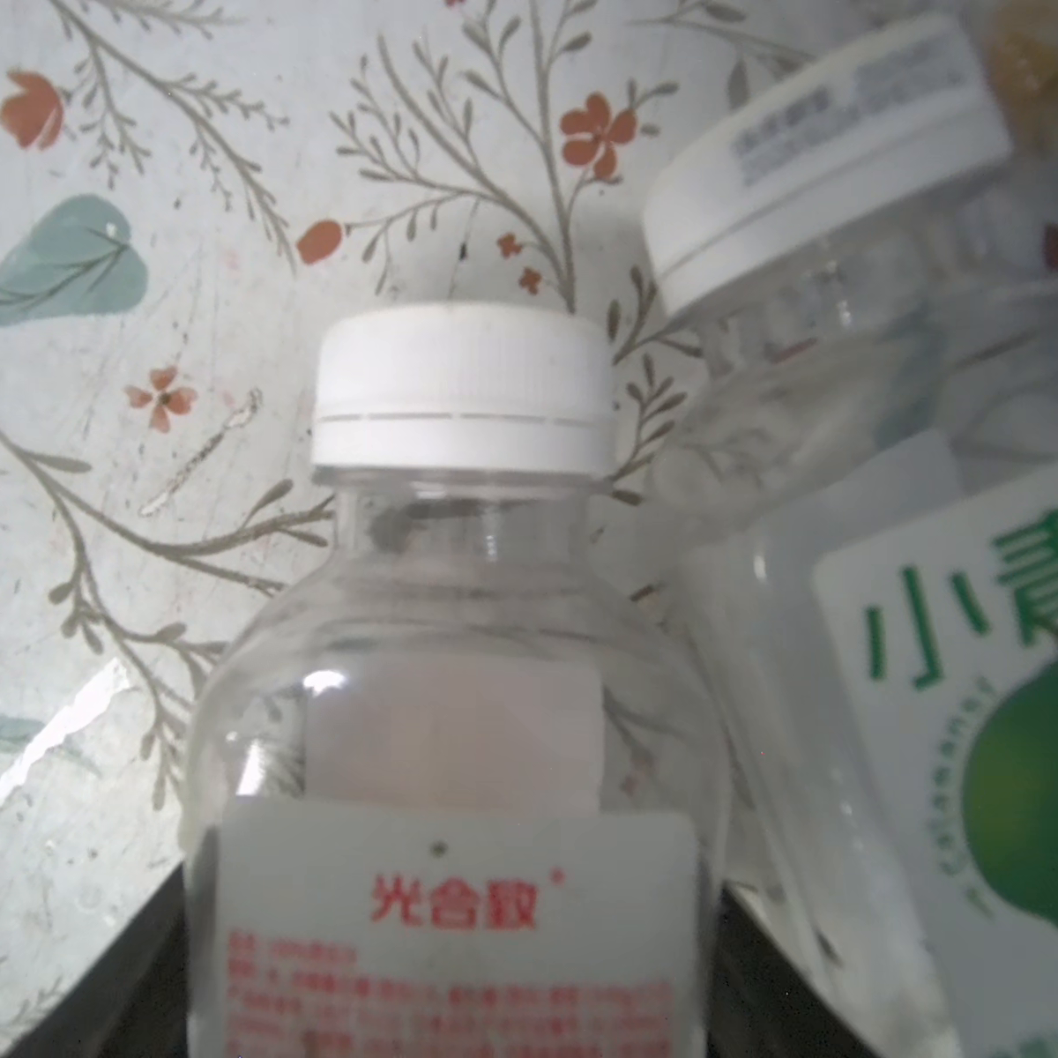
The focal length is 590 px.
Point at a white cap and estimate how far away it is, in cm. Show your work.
Location: (884, 122)
Opposite edges: (775, 86), (843, 226)
Apparent size = sqrt((843 - 775)^2 + (226 - 86)^2) = 156 px
True size: about 1.7 cm
Distance from the camera = focal length * true size / apparent size = 590 * 1.7 / 156 = 6.4 cm
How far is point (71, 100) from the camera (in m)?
0.101
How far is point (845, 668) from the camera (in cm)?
6.6
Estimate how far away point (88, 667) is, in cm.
10.8
